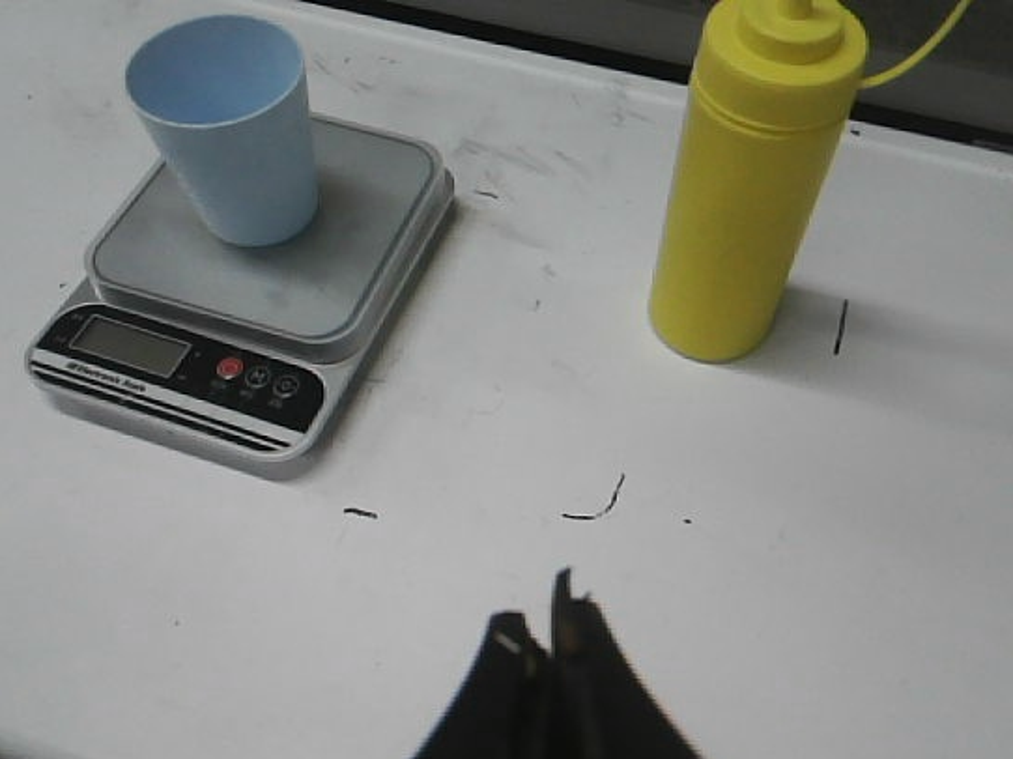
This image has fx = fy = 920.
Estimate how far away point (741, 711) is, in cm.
37.1
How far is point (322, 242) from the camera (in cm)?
45.5
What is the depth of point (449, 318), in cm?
47.9
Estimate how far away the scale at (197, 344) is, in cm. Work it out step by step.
Real span ≈ 14.9 cm
Edges: (120, 209), (374, 347)
Apparent span = √((374 − 120)² + (347 − 209)²) = 289 px
Distance = focal length × real span / apparent span = 920 × 14.9 / 289 = 47.4 cm
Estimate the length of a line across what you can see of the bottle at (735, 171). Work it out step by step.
Real span ≈ 5.9 cm
Edges: (677, 156), (816, 193)
Apparent span = √((816 − 677)² + (193 − 156)²) = 144 px
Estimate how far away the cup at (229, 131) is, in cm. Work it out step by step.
Real span ≈ 7.0 cm
Edges: (168, 167), (305, 89)
Apparent span = √((305 − 168)² + (167 − 89)²) = 158 px
Distance = focal length × real span / apparent span = 920 × 7.0 / 158 = 40.8 cm
